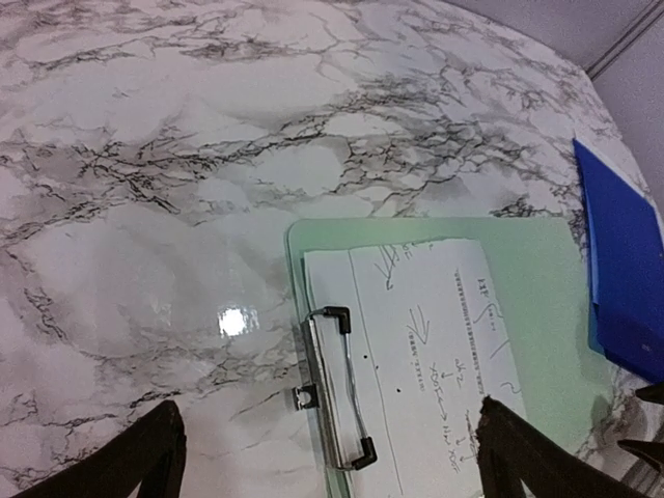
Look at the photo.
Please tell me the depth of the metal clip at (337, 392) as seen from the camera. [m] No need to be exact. 0.19 metres
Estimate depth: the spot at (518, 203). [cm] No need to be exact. 31 centimetres
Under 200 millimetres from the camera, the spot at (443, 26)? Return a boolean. False
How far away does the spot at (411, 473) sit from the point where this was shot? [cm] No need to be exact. 19 centimetres
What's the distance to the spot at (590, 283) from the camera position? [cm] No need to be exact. 31 centimetres
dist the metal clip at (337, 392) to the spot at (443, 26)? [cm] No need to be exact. 48 centimetres
